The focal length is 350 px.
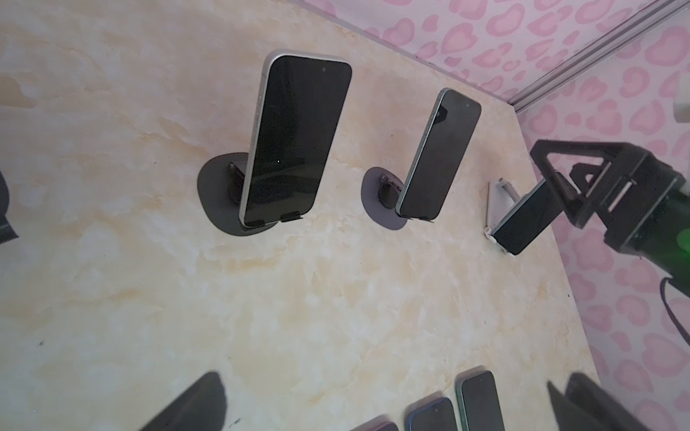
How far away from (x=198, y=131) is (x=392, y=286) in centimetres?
26.9

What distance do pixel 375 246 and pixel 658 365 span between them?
629 mm

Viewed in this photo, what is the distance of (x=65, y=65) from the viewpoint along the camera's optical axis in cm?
32.1

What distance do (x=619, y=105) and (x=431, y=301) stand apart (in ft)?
1.969

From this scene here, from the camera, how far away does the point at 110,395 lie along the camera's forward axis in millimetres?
274

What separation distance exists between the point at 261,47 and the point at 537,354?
1.974ft

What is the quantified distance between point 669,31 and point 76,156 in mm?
933

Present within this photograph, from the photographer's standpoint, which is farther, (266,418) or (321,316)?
(321,316)

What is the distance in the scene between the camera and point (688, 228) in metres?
0.213

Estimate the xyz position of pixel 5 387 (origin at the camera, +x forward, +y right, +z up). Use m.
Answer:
(0.250, -0.207, -0.098)

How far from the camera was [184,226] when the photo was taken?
1.085 ft

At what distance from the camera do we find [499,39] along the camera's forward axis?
25.06 inches

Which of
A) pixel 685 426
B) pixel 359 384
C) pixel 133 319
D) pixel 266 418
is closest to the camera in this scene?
pixel 133 319

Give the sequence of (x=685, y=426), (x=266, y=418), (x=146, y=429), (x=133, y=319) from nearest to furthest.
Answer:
(x=146, y=429)
(x=133, y=319)
(x=266, y=418)
(x=685, y=426)

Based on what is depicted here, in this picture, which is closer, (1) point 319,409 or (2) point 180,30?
(1) point 319,409

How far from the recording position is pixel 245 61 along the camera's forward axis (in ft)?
1.373

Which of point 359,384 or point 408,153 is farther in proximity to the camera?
point 408,153

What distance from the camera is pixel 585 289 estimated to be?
2.321ft

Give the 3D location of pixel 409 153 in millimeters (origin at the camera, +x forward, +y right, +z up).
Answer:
(527, 103, 91)

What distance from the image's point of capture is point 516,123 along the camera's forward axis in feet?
2.550

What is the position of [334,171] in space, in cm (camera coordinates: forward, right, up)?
(43.8, -1.0, 5.3)

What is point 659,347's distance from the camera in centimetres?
59.8

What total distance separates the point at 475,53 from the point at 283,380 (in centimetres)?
64.9
